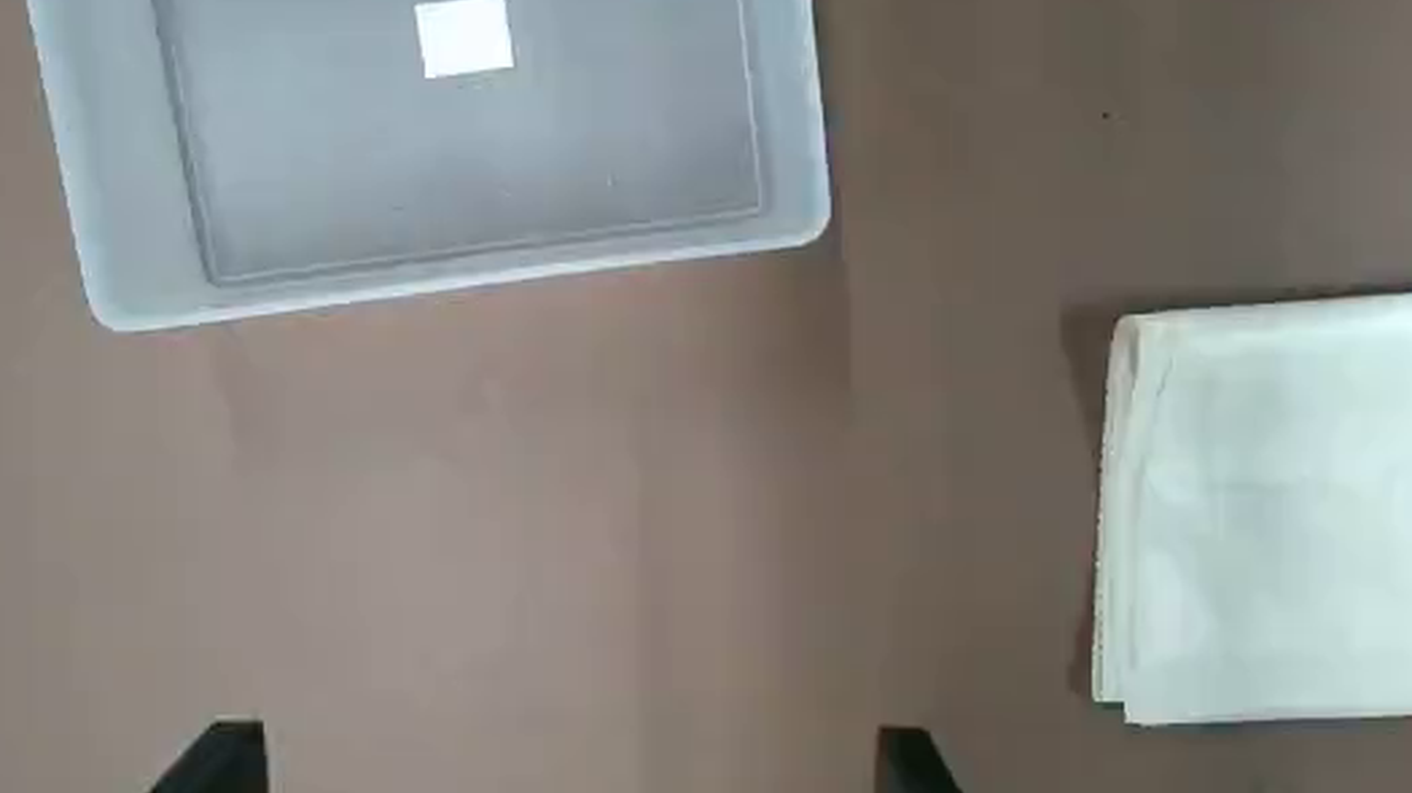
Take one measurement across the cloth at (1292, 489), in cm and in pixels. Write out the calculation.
Real size ≈ 22.8 cm
Opposite edges: (1292, 305), (1292, 716)
Apparent size = 716 − 305 = 411 px
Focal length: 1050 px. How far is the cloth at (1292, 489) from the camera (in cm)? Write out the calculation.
Distance from the camera = focal length × real size / apparent size = 1050 × 22.8 / 411 = 58.2 cm
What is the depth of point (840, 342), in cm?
55.0
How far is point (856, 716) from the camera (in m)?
0.582
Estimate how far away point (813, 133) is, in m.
0.444
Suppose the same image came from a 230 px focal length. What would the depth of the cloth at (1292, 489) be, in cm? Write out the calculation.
Distance from the camera = focal length × real size / apparent size = 230 × 22.8 / 411 = 12.8 cm
